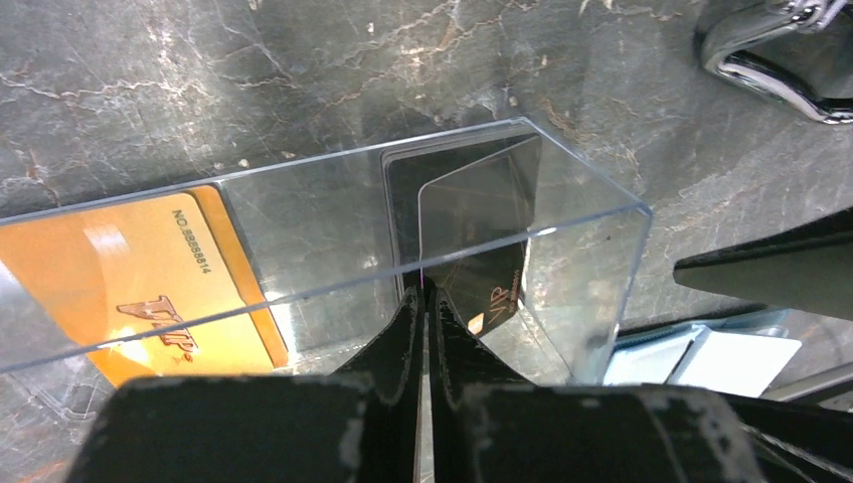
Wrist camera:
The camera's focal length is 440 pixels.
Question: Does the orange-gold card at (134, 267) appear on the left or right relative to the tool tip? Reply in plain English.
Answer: Looks like left.

